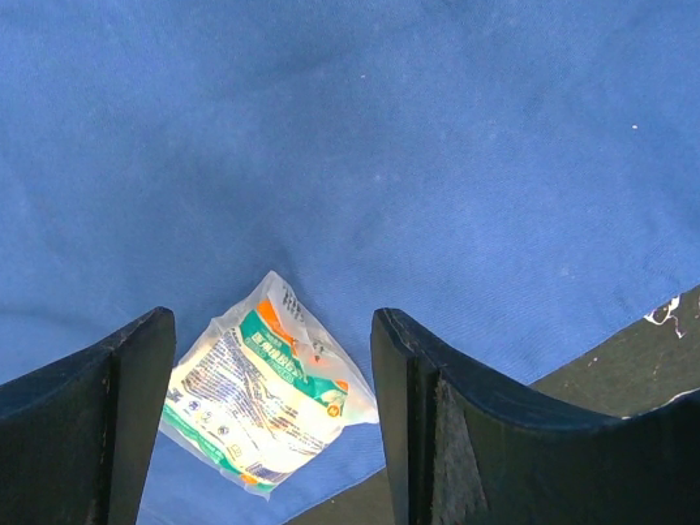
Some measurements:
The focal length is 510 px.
Along the gripper's pointing direction, the cloth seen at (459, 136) lies ahead of the fingertips by 74 millimetres.
Along the gripper's pointing direction, the packet lies ahead of the fingertips by 16 millimetres.
The left-right offset of the cloth with respect to the end effector is 69 millimetres to the right.
To line the gripper up with the packet, it needs to move 7 millimetres to the left.
